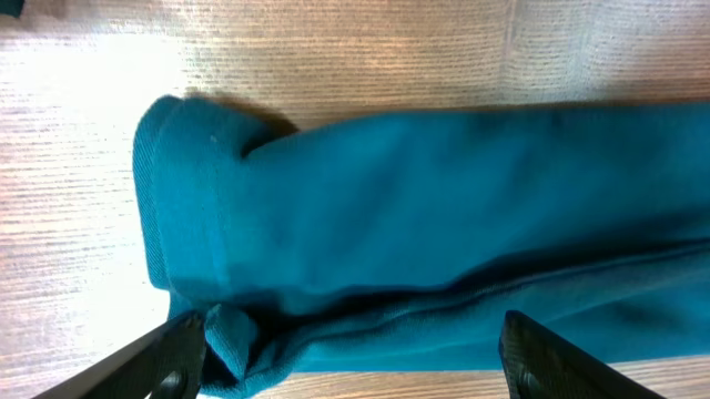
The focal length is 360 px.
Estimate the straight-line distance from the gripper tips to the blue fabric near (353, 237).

60 mm.

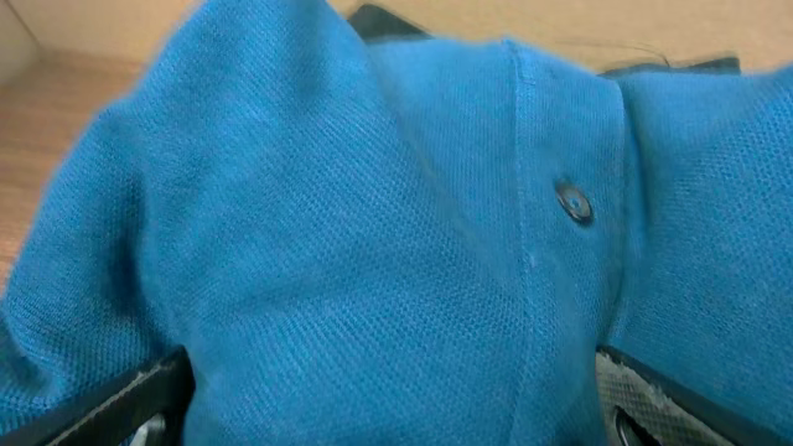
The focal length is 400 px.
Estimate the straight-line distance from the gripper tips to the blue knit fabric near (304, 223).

41 mm.

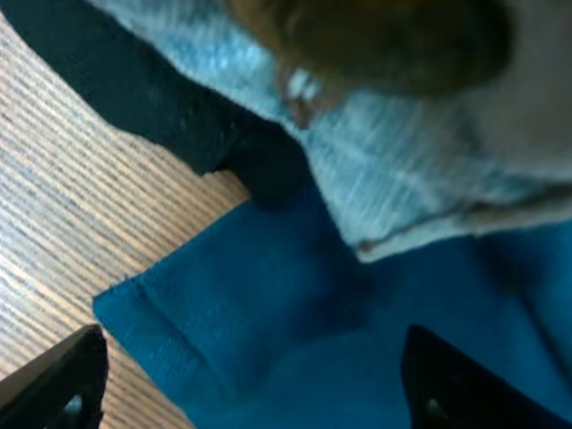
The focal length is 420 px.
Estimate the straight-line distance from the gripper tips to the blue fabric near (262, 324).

17 mm.

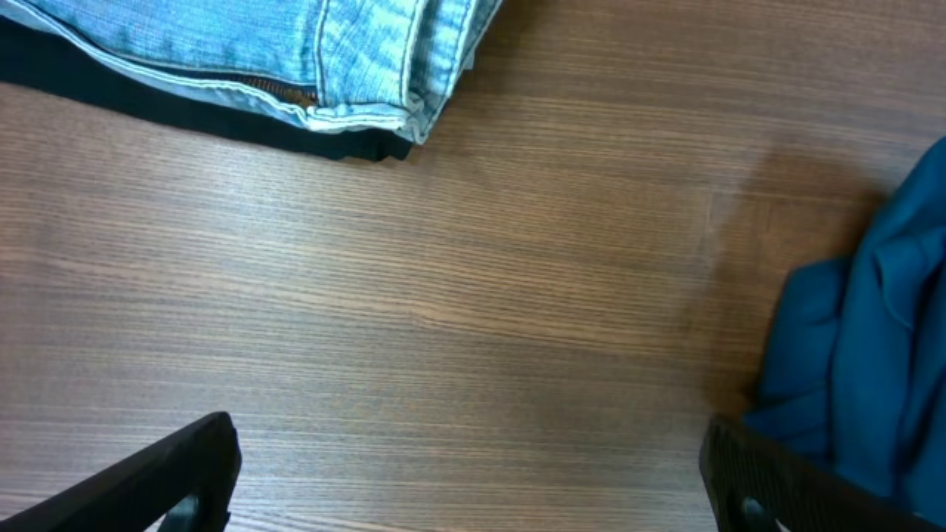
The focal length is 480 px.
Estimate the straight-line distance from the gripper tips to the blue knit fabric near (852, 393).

260 mm.

